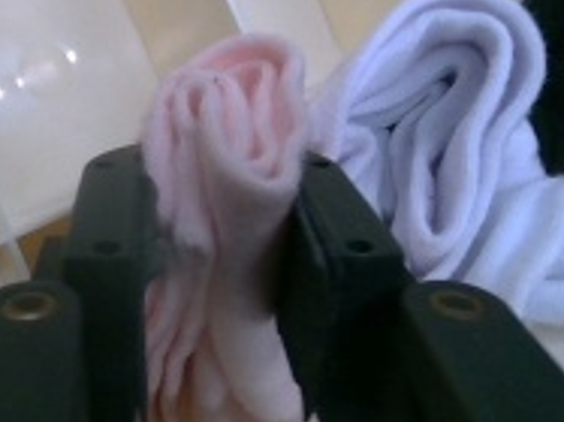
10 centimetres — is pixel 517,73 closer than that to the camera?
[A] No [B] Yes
A
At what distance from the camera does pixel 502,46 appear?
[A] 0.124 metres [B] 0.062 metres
A
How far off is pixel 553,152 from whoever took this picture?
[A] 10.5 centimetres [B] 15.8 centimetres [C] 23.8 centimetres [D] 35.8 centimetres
B
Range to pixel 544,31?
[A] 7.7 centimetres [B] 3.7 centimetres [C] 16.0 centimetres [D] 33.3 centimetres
C
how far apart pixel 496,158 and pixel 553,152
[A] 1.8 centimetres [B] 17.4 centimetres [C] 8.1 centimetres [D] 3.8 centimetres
D
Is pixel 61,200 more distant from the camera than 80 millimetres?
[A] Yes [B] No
A
